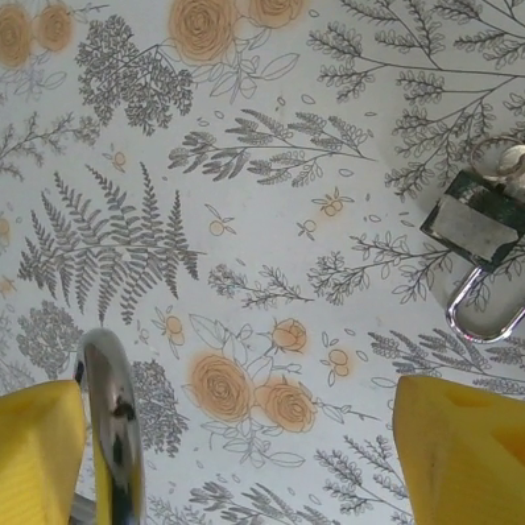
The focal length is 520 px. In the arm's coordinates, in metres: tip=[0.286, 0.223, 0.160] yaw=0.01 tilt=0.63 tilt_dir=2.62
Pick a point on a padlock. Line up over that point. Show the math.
Padlock: at (476, 220)
Spot straight below the gripper: (422, 249)
Gap right in the image ≈ 0.022 m
Gap up in the image ≈ 0.015 m
Image right, in the arm's axes = (cos(yaw), sin(yaw)) = (cos(0.01), sin(0.01)) = (1.000, 0.010)
Image up, in the arm's axes = (-sin(yaw), cos(yaw)) = (-0.010, 1.000)
Move = gap right × image right + gap up × image up = 0.022 × (1.000, 0.010) + 0.015 × (-0.010, 1.000) = (0.022, 0.015) m
Goal = tip + move = (0.286, 0.223) + (0.022, 0.015) = (0.308, 0.238) m
Length of the move = √(0.022² + 0.015²) = 0.027 m
Lined up already (within 0.02 m)? 0.027 ≥ 0.02, so no
